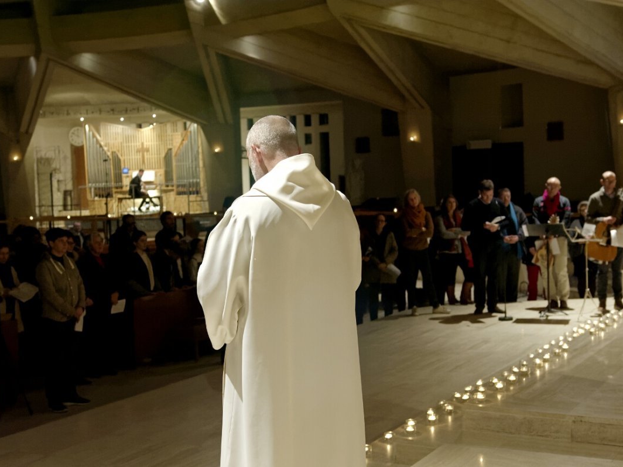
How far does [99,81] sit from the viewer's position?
15.8m

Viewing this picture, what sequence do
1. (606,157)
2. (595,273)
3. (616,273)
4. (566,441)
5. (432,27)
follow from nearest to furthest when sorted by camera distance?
(566,441)
(616,273)
(595,273)
(432,27)
(606,157)

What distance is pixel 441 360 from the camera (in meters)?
6.97

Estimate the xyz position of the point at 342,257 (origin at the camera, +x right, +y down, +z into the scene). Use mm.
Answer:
(112, 87, 2801)

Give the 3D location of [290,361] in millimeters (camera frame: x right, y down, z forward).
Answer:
(-73, 436, 2655)

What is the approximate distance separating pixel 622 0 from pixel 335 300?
22.8 ft

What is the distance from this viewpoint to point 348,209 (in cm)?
283

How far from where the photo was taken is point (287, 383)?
8.63 ft

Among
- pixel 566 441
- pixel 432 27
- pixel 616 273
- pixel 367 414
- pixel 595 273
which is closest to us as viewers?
pixel 566 441

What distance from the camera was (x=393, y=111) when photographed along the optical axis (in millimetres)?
17794

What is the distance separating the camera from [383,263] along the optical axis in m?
9.19

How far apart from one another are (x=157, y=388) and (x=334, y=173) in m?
12.6

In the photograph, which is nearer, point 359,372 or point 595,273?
point 359,372

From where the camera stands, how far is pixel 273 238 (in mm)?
2596

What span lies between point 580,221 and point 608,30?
3037 millimetres

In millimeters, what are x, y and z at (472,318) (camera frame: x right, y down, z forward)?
(1843, 974, 8972)

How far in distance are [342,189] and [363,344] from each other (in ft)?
36.1

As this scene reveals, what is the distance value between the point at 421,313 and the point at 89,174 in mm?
13542

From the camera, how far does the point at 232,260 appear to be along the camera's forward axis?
8.47 feet

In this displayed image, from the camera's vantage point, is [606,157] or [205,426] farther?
[606,157]

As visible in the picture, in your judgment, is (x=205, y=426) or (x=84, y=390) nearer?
(x=205, y=426)

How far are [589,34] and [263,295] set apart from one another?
10.3 m

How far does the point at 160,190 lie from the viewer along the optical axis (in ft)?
64.5
